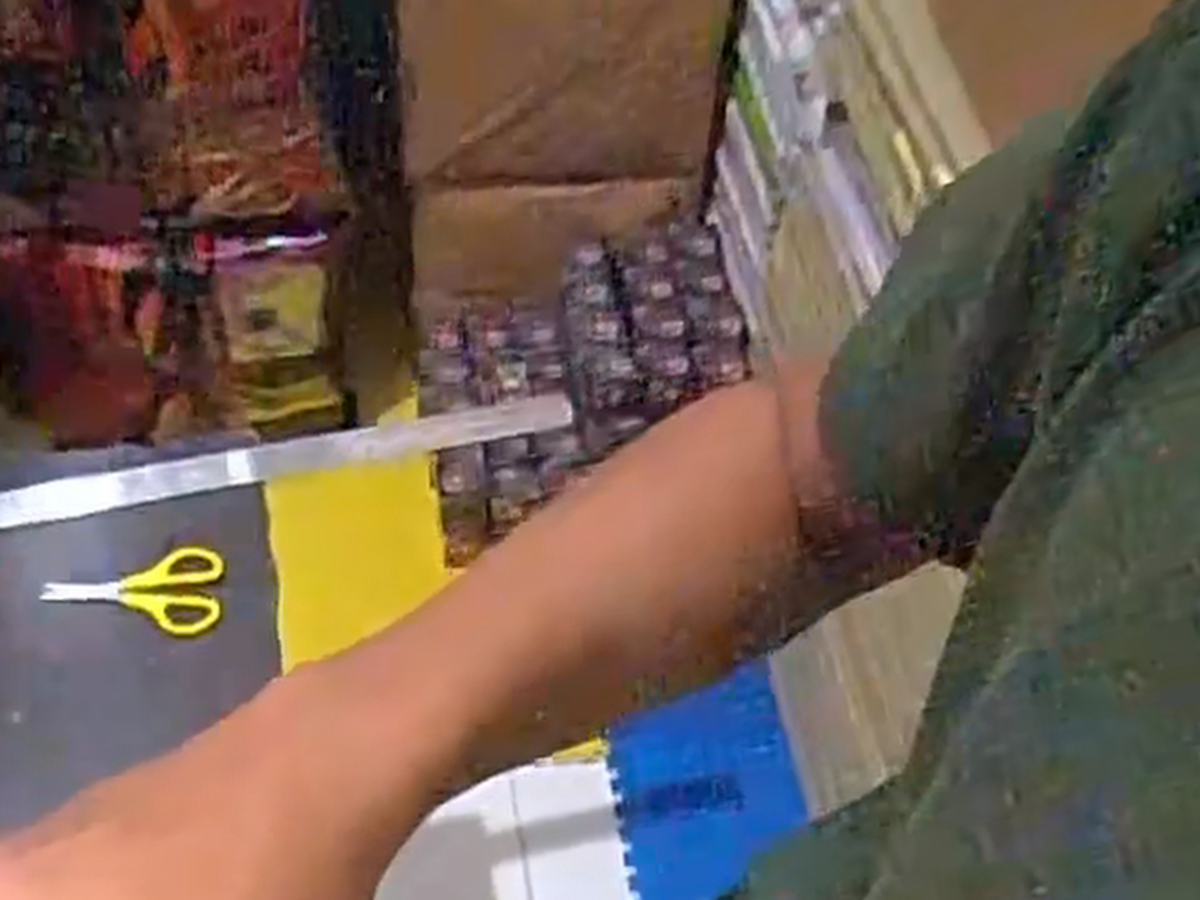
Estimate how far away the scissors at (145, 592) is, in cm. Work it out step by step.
Edge pixels: (39, 597), (219, 597)
Physical size across the line of sight ≈ 11.8 cm
Size in the image = 219 - 39 = 180 px
Focal length ≈ 1440 px
Depth = focal length × physical size / size in the image = 1440 × 11.8 / 180 = 94.4 cm
